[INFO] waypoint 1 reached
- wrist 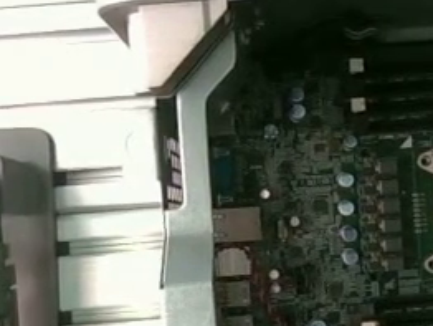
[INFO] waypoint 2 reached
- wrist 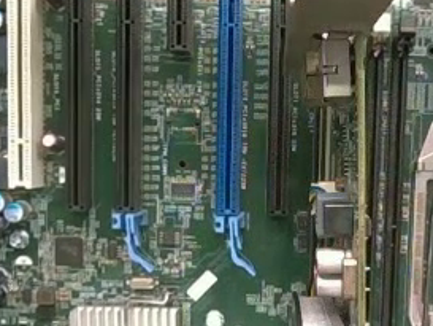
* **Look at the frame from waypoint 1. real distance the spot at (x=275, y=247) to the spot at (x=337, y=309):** 0.05 m.
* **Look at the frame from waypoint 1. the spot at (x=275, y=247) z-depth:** 0.35 m.
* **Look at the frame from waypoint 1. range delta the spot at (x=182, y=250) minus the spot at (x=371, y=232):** -0.13 m.
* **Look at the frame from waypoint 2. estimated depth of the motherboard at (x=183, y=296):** 0.26 m.
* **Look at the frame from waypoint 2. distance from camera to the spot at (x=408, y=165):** 0.25 m.
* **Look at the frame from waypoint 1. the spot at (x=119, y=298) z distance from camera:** 0.37 m.
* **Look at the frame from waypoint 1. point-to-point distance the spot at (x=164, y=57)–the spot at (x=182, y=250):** 0.06 m.
